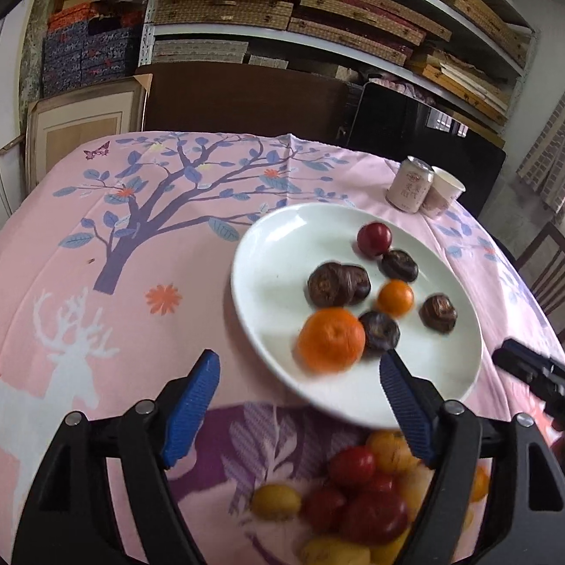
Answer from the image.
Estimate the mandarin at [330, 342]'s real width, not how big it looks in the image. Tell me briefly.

Looks like 1.9 inches.

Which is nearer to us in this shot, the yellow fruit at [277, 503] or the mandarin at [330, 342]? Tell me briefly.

The yellow fruit, it seems.

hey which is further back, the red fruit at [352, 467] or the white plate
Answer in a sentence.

My answer is the white plate.

